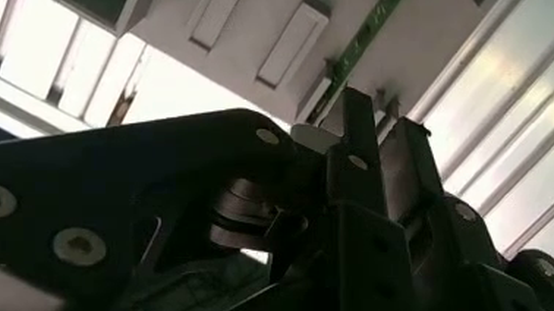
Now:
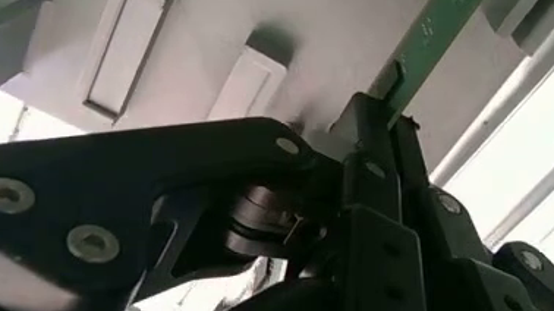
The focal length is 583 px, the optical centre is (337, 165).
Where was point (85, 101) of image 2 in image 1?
[190, 39]
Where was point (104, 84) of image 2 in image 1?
[204, 27]
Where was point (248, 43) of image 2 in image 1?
[304, 0]
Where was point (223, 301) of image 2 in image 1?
hidden
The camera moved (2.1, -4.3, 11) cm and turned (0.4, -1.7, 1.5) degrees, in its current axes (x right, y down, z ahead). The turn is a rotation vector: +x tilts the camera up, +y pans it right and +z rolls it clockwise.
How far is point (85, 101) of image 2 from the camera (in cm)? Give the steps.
Same point in image 1: (190, 39)
Lens distortion: small
With the camera's turn undone = (190, 39) rotated by (-0.4, 1.7, -1.5) degrees = (205, 48)
Parallax in x = 205 − 85 = 120 px
Pixels from centre = 205 − 337 = -132 px
Depth = (focal length × move right − pixels from centre × move ahead) ÷ parallax = (583 × 2.1 − (-132) × 11) ÷ 120 = (1224.3 − (-1452)) ÷ 120 = 2676.3 ÷ 120 = 22.3 cm
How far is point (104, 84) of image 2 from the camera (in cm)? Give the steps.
Same point in image 1: (204, 27)
Lens distortion: small
With the camera's turn undone = (204, 27) rotated by (-0.4, 1.7, -1.5) degrees = (219, 35)
Parallax in x = 219 − 104 = 115 px
Pixels from centre = 219 − 337 = -118 px
Depth = (focal length × move right − pixels from centre × move ahead) ÷ parallax = (583 × 2.1 − (-118) × 11) ÷ 115 = (1224.3 − (-1298)) ÷ 115 = 2522.3 ÷ 115 = 21.9 cm
